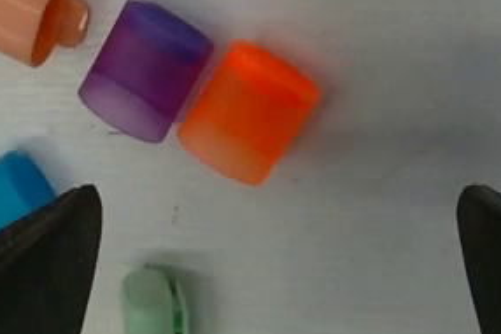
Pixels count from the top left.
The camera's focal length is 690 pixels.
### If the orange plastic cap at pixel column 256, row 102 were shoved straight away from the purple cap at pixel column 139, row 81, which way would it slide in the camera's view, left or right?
Right

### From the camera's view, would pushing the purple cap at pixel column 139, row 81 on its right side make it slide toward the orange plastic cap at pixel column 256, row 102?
No

